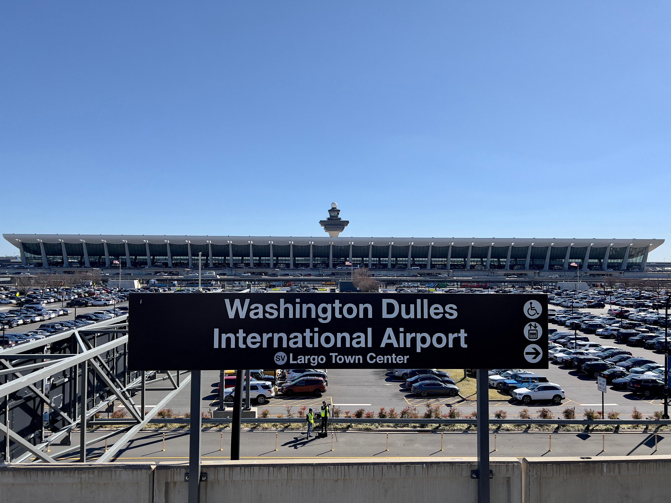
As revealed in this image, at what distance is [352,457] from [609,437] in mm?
10801

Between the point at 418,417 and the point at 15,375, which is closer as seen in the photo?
the point at 15,375

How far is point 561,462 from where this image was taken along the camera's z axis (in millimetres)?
4867

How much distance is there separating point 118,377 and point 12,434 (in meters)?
5.81

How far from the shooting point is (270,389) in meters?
21.9

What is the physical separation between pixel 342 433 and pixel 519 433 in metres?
7.47

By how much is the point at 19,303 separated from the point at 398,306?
6003cm

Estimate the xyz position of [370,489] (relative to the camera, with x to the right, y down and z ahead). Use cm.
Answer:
(43, 293, 473)

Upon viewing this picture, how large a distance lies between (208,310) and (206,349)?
478mm

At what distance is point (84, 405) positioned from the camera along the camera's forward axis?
672 centimetres

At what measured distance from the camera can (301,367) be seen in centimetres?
470

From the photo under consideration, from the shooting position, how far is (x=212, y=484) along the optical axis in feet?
15.4

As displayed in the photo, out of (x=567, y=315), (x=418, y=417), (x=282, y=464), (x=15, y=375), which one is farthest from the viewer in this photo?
(x=567, y=315)

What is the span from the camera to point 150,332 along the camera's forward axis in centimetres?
474

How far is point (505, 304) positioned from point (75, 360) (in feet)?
21.0

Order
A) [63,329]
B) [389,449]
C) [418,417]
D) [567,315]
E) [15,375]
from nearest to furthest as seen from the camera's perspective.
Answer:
[15,375], [389,449], [418,417], [63,329], [567,315]

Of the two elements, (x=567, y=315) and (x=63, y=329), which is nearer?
(x=63, y=329)

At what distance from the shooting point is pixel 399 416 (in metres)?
18.3

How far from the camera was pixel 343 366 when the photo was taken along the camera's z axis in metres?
4.86

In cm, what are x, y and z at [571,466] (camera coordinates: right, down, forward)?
(299, 272, 489)

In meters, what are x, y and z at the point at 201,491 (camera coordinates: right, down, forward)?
(-1.61, 2.90, 4.67)

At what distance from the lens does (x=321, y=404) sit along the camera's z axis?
20.7 m

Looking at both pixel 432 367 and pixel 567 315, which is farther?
pixel 567 315
